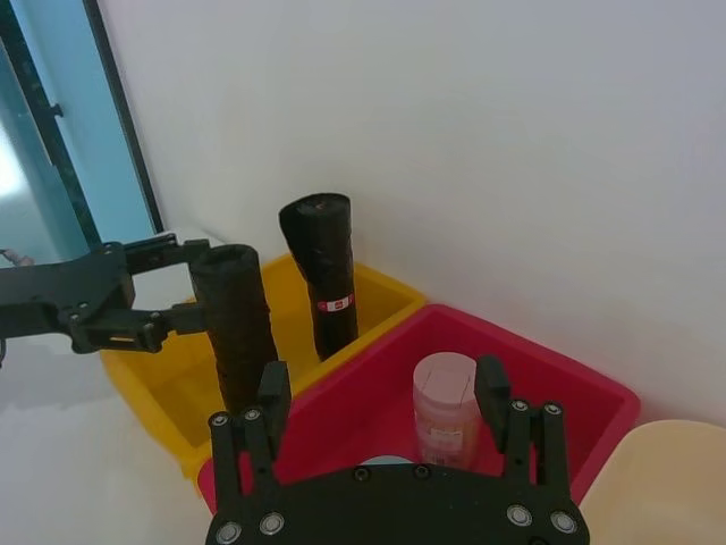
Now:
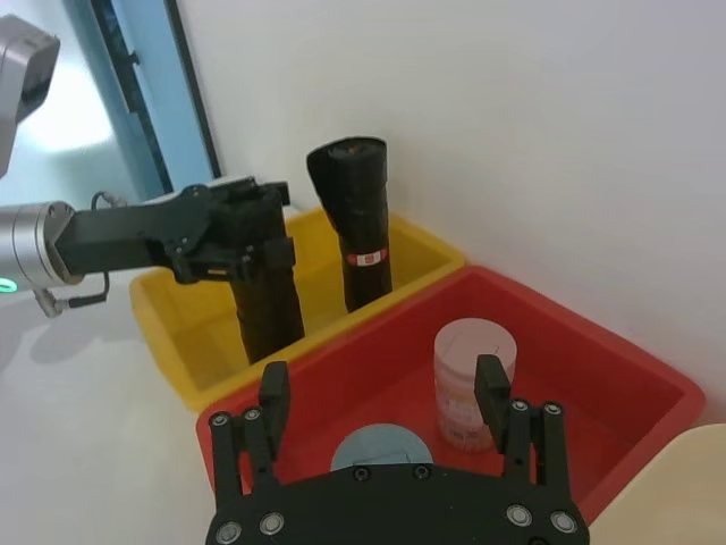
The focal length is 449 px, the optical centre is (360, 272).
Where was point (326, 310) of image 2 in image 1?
[298, 358]
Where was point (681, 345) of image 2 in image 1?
[616, 359]
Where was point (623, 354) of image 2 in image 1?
[571, 372]
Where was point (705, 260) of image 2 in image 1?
[627, 288]
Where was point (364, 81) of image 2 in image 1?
[320, 141]
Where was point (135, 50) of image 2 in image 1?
[58, 102]
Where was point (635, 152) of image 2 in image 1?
[565, 204]
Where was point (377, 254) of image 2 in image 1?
[345, 300]
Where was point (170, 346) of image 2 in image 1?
[155, 406]
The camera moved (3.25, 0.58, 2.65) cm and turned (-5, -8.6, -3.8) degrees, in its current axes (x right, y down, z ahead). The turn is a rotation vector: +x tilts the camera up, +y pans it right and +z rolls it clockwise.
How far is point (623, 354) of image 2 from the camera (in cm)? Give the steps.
In image 1: (571, 372)
Lens distortion: small
With the camera's turn undone = (571, 372) rotated by (5, 8.6, 3.8) degrees = (649, 355)
Disparity in x = 649 - 623 = 26 px
Pixels from centre = 649 - 360 = 289 px
Depth = (focal length * move right - pixels from centre * move ahead) / disparity = (449 * 3.25 - 289 * 2.65) / 26 = (1459.25 - 765.85) / 26 = 693.4 / 26 = 26.7 cm
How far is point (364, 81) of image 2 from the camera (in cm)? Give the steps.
In image 1: (320, 141)
Lens distortion: small
With the camera's turn undone = (320, 141) rotated by (5, 8.6, 3.8) degrees = (398, 97)
Disparity in x = 398 - 364 = 34 px
Pixels from centre = 398 - 360 = 38 px
Depth = (focal length * move right - pixels from centre * move ahead) / disparity = (449 * 3.25 - 38 * 2.65) / 34 = (1459.25 - 100.7) / 34 = 1358.55 / 34 = 40.0 cm
